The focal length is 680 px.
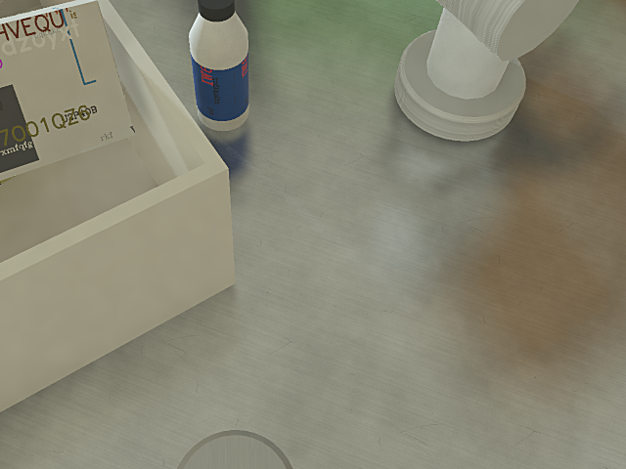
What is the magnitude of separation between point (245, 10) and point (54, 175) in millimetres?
278

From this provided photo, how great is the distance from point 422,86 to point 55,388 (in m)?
0.419

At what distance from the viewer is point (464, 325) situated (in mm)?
566

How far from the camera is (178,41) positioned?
698 millimetres

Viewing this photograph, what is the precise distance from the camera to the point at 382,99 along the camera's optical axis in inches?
26.74

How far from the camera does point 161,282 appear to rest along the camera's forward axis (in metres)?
0.490

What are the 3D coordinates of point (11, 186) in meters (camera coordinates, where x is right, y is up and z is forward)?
(-0.272, 0.044, 0.595)

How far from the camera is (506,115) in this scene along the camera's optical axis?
641 millimetres

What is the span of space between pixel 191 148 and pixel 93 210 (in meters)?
0.197

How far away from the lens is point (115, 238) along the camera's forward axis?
0.408 meters

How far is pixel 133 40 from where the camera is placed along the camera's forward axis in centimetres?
46.7

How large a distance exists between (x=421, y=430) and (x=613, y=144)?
1.145 feet

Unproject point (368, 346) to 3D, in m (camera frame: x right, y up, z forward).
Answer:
(0.044, -0.091, 0.551)

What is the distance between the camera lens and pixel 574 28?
0.746 meters

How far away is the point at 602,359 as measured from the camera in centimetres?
56.1

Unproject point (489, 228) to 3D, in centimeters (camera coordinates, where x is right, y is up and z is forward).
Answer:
(15.7, 0.6, 61.4)

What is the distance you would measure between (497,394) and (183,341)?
0.252 metres

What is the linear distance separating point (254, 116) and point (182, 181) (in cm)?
25.8
